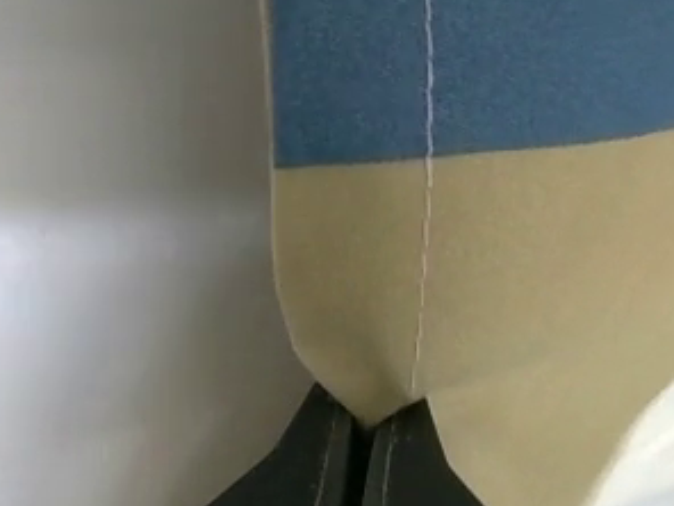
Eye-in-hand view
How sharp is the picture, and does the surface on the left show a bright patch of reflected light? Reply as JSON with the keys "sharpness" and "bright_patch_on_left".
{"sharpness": "somewhat soft", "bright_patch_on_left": true}

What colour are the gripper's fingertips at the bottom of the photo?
The fingertips are black.

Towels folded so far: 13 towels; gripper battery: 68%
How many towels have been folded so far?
13 towels

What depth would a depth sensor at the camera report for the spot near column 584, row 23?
The depth is 0.165 m.

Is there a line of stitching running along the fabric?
Yes, there is.

